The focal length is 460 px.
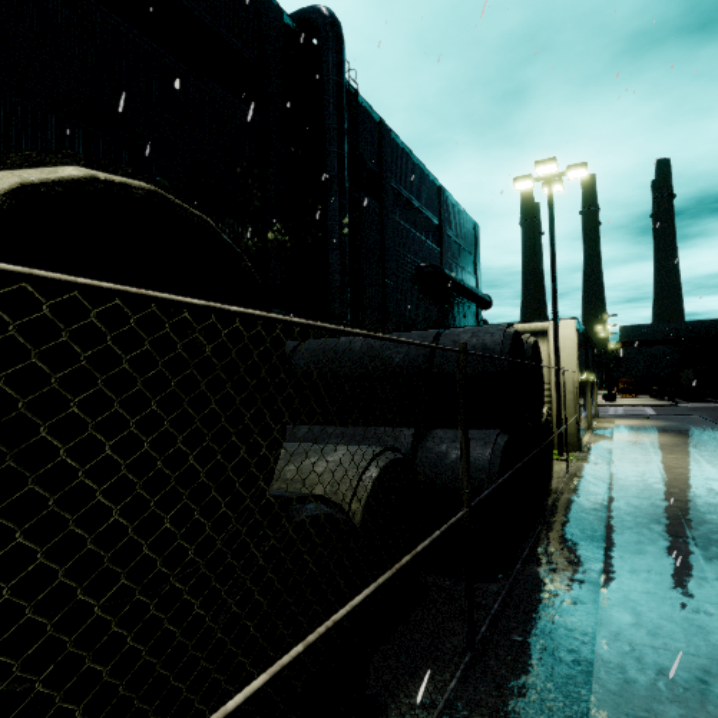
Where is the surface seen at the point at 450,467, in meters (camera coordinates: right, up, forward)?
(1.36, -1.58, 6.57)

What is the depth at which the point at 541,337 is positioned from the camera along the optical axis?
1773 centimetres

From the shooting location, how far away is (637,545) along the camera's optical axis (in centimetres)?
681

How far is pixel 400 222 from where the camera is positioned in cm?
2337

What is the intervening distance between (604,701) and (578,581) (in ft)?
9.15

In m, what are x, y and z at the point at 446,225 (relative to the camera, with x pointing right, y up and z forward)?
(5.71, 8.48, 29.03)

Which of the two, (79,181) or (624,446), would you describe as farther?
(624,446)

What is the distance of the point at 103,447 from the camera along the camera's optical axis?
3.58 m

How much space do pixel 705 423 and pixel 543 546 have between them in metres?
23.8

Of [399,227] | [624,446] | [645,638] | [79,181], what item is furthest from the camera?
[399,227]

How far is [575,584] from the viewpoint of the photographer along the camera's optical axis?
19.6 ft

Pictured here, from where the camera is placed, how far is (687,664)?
12.8 ft

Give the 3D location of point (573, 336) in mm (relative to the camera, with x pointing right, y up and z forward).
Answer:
(8205, 868, 16921)

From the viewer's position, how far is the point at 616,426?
80.0ft

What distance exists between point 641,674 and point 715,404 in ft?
177

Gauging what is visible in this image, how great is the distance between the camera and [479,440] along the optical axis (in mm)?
6765

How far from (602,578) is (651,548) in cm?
159

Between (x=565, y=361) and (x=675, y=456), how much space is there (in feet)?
15.6

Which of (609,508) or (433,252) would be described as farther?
(433,252)

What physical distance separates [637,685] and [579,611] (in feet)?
5.38

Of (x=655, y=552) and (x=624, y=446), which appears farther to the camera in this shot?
(x=624, y=446)

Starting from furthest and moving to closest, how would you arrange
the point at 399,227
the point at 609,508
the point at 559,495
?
the point at 399,227
the point at 559,495
the point at 609,508

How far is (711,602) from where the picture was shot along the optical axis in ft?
16.3
